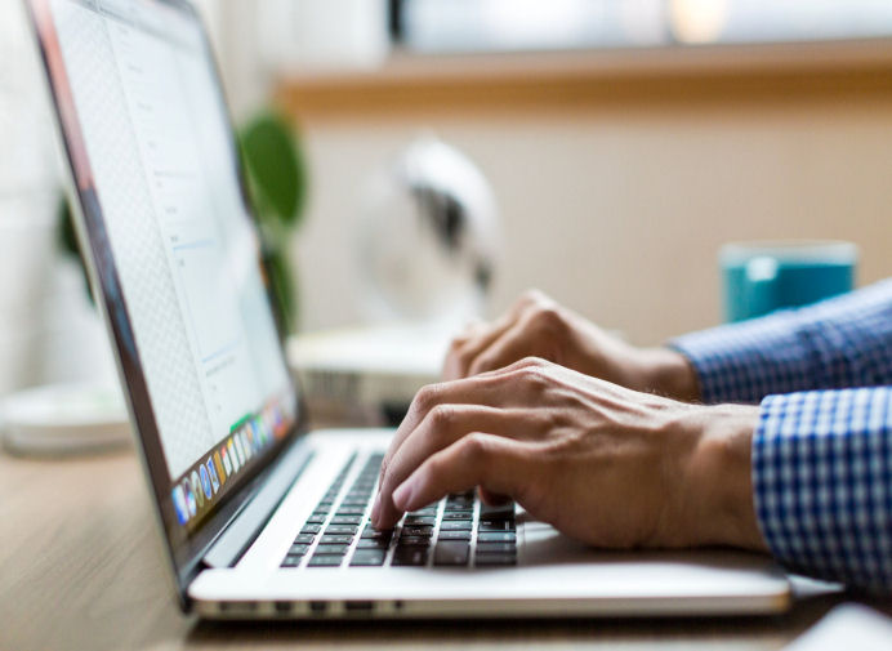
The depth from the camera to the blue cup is 919 millimetres.
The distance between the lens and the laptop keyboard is 600 millimetres.
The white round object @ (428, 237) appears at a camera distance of 1070 millimetres.
